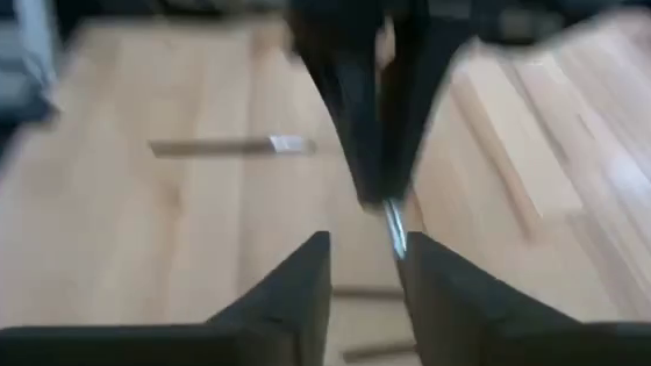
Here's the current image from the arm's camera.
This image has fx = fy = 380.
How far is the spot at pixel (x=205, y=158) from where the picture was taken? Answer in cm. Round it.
32 cm
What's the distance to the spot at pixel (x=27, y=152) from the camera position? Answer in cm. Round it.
32 cm
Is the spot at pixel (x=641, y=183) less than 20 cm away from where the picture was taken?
nope
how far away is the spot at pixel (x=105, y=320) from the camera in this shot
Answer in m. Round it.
0.24 m
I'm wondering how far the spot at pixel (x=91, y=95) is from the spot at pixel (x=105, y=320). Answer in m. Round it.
0.23 m
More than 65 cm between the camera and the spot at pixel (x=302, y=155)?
nope
